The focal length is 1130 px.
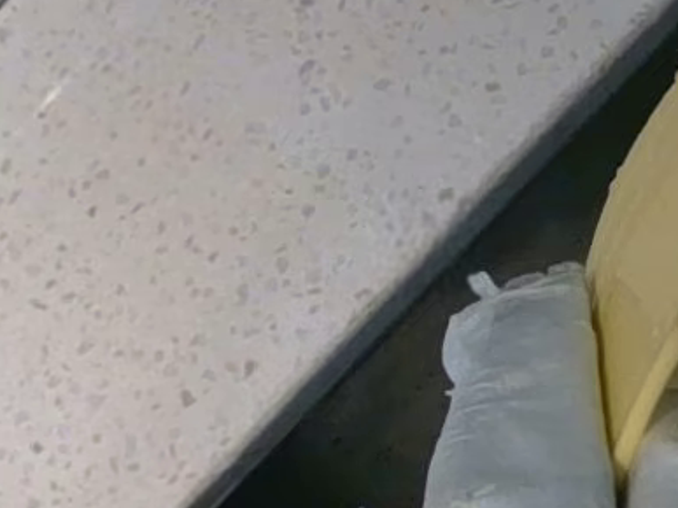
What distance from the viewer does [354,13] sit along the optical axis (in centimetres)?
30.2

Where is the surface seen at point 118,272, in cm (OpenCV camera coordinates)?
(-5.7, 0.6, 30.8)

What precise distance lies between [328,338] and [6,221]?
0.101 m

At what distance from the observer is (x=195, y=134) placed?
1.017 ft

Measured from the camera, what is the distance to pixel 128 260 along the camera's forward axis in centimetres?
30.8

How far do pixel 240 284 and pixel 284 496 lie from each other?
6.4 centimetres

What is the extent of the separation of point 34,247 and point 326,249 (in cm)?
8.4

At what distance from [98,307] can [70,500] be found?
0.166 ft

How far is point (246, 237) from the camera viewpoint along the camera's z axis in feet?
0.975

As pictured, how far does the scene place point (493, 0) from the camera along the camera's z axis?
28.8 cm

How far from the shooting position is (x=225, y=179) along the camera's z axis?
304 mm

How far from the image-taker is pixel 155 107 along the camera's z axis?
31.7cm

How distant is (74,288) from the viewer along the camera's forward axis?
1.021ft

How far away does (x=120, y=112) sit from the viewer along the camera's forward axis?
0.320 metres

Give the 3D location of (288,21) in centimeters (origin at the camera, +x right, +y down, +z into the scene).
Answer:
(-1.2, -6.0, 30.9)

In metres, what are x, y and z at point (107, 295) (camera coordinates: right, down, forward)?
(-0.059, 0.012, 0.307)
